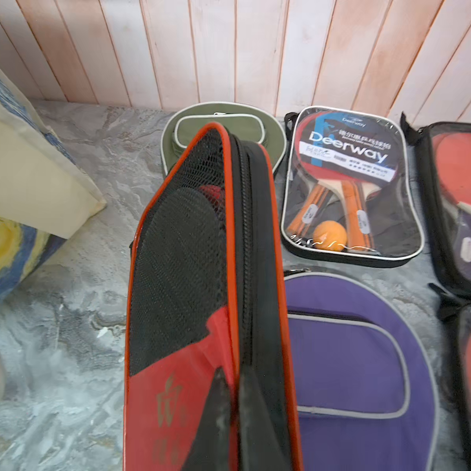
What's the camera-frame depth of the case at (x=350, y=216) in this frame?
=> about 33.2 centimeters
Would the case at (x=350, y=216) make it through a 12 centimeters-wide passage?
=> no
